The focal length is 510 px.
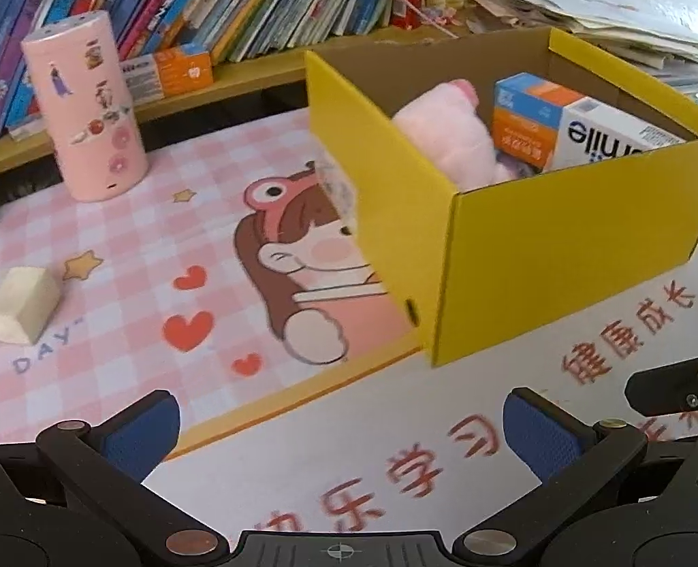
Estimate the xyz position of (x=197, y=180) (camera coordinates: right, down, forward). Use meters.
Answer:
(-0.139, -0.094, 0.447)

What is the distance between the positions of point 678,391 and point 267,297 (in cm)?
25.4

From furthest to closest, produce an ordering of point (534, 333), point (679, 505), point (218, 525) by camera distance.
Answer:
point (534, 333), point (218, 525), point (679, 505)

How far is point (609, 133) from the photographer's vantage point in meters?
0.292

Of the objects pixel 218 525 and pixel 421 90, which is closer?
pixel 218 525

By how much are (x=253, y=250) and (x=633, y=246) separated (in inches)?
10.45

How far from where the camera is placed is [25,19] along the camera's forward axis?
415 mm

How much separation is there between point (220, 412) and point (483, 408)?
145mm

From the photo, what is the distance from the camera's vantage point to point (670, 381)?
0.513ft

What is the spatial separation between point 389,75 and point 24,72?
0.403 meters

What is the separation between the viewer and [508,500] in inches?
8.97

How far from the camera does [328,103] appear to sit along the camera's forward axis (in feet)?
1.100

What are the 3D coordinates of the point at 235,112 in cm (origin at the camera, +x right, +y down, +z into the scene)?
(-13.0, -19.5, 54.9)

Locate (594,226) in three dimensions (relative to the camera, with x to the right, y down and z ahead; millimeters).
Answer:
(135, -31, 257)

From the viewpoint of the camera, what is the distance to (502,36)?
396 millimetres

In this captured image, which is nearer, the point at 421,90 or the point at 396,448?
the point at 396,448

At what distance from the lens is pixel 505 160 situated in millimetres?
377

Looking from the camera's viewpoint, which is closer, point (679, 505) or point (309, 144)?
point (679, 505)

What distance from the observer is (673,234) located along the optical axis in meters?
0.304

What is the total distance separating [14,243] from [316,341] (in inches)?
12.21

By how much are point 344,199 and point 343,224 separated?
0.029 metres

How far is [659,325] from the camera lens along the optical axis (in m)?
0.300

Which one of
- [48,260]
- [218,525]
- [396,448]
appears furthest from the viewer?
[48,260]
